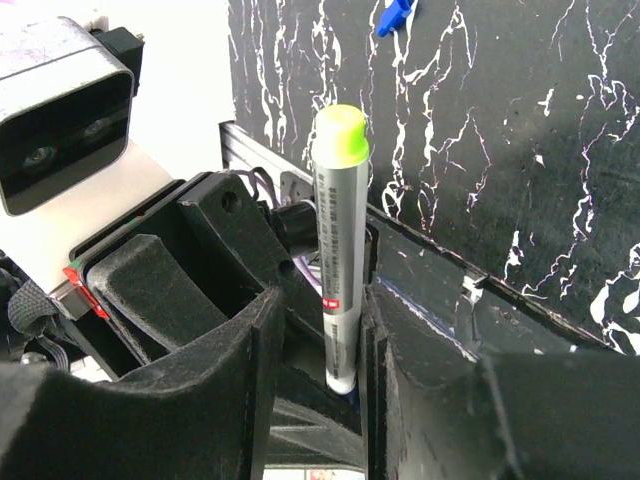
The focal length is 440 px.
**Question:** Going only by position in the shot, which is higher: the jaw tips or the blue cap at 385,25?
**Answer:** The blue cap at 385,25

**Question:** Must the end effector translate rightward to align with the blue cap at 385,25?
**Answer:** Yep

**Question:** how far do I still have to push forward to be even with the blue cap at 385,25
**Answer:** 26.7 cm

